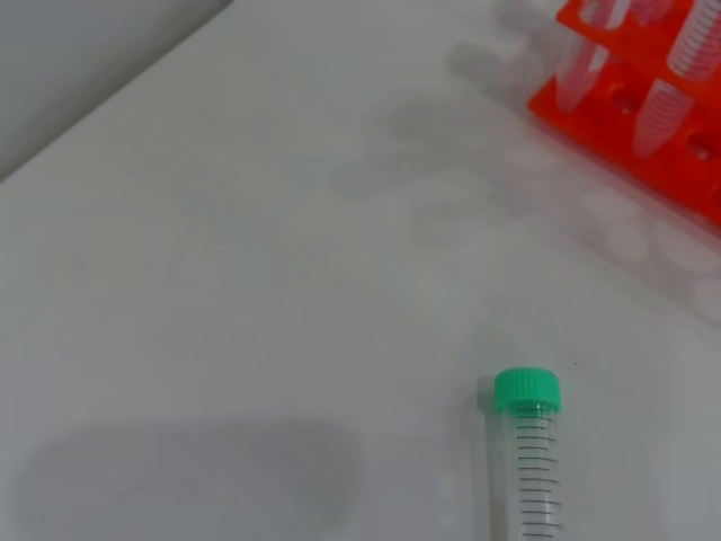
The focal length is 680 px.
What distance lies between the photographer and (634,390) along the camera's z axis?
24.2 centimetres

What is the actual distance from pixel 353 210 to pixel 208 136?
7.2 cm

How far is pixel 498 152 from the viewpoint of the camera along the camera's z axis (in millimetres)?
292

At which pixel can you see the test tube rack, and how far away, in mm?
(631, 113), 290 mm

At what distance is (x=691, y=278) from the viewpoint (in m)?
0.264

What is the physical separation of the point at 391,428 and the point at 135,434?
0.282 feet

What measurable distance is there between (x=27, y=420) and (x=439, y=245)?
160 mm

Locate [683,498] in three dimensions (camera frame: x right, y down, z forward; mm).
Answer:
(107, 73, 225)

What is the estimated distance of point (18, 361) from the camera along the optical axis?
24.4 centimetres

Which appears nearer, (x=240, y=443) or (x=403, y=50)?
(x=240, y=443)

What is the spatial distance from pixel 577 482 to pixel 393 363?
7.2 centimetres

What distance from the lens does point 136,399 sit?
23.8 cm

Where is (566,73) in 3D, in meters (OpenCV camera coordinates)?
(0.085, -0.080, 0.276)

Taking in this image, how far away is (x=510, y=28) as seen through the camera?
0.328 metres

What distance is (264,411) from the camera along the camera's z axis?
9.31 inches

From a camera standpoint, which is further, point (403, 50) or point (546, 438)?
point (403, 50)

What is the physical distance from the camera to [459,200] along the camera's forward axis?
28.0 centimetres
